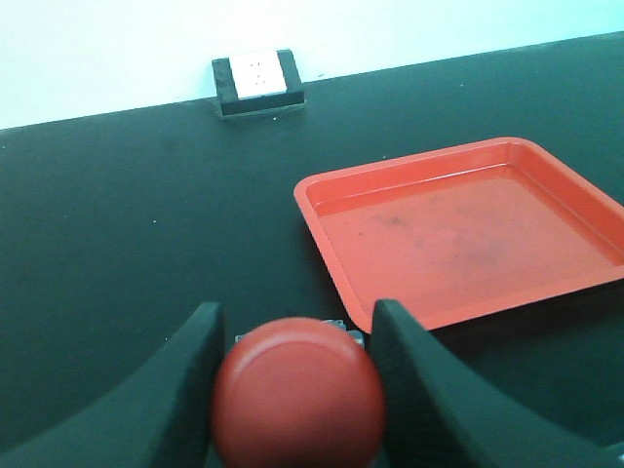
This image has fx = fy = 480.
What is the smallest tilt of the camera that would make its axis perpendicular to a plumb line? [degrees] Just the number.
40
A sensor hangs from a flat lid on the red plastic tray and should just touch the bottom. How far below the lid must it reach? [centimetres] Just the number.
3.0
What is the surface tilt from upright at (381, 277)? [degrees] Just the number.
90
